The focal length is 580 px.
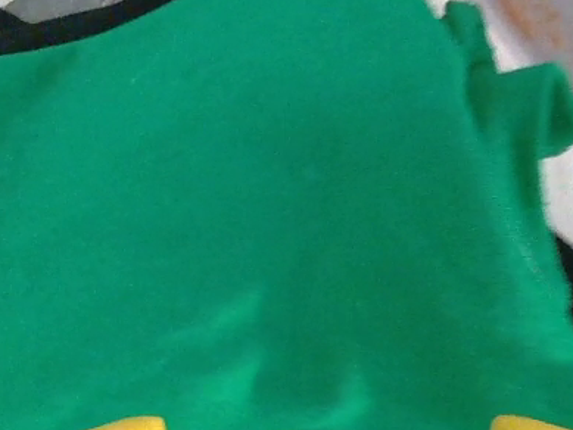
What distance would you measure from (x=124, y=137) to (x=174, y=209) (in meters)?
0.03

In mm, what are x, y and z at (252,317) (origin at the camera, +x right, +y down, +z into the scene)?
(-10, 29, 165)

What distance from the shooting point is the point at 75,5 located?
271 millimetres

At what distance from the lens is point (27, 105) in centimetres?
18.8

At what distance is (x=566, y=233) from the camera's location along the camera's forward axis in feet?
0.68

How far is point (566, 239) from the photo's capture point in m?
0.20

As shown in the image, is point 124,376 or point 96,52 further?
point 96,52

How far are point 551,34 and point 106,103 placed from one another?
225 millimetres

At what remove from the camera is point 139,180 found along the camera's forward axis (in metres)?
0.17

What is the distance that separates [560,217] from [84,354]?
0.17m

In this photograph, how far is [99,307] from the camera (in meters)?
0.17

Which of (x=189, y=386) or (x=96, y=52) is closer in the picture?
(x=189, y=386)

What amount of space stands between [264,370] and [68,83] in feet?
0.36

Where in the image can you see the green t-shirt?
(218, 246)

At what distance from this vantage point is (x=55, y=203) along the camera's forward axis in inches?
6.95

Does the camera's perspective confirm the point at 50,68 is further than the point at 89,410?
Yes

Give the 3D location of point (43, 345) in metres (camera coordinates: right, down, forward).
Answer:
(-0.069, 0.037, 0.168)

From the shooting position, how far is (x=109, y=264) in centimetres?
17.0
